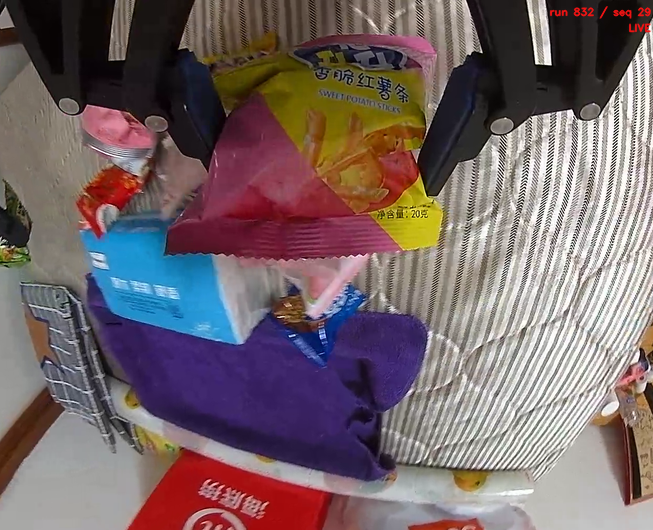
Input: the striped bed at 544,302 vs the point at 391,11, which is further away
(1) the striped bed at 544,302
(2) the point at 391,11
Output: (1) the striped bed at 544,302
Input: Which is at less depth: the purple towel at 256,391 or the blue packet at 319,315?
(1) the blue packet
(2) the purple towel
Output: (1) the blue packet
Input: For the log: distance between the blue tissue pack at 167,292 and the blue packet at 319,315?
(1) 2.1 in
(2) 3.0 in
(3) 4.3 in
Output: (3) 4.3 in
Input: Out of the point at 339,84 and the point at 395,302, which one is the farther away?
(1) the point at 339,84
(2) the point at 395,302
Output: (2) the point at 395,302
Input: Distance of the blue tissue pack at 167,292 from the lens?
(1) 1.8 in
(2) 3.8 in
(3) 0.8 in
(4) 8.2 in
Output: (4) 8.2 in
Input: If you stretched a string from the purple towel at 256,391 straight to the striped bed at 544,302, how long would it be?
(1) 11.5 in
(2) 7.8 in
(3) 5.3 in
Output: (1) 11.5 in
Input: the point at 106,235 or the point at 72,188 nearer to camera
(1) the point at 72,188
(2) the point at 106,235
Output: (2) the point at 106,235
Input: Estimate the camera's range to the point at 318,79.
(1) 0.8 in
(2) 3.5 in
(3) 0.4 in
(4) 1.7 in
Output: (2) 3.5 in
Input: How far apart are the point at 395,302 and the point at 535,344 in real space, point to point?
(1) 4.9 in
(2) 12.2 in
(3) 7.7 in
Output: (1) 4.9 in
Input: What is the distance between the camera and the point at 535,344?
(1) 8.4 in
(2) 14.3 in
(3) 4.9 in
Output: (1) 8.4 in
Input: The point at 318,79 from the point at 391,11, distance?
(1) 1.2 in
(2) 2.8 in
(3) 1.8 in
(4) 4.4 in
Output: (4) 4.4 in
